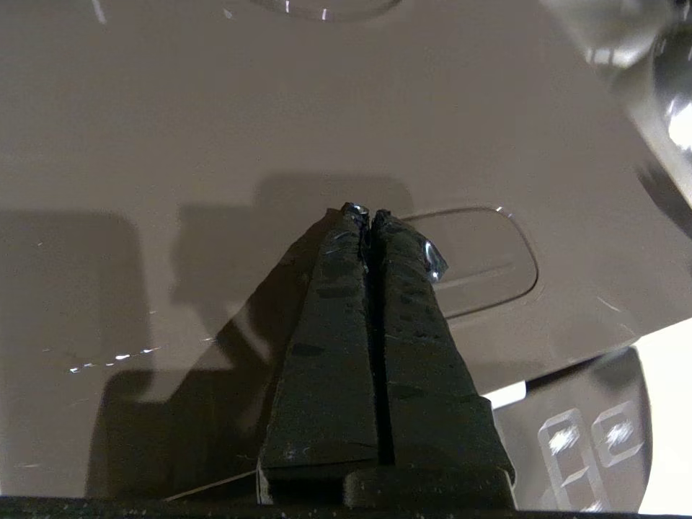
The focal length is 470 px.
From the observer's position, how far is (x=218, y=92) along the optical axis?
0.678ft

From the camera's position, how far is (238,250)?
0.178 m

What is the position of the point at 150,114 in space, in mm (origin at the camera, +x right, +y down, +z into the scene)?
(-83, -61, 193)

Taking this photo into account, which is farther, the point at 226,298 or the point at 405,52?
the point at 405,52

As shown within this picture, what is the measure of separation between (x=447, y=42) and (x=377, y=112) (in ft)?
0.206

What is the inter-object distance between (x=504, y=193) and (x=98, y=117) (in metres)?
0.178

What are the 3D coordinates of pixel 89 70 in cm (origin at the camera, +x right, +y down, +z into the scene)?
(-10.9, -8.0, 19.3)

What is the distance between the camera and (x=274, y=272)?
177 millimetres

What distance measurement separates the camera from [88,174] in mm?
175

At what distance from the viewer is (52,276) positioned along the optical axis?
0.504 feet

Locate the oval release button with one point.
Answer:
(477, 259)

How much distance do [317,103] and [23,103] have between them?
121mm

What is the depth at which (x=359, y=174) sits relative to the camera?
20.7 centimetres

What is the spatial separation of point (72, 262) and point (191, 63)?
106 millimetres

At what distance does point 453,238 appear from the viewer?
199 millimetres

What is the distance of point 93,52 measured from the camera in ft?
0.644

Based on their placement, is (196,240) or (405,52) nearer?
(196,240)
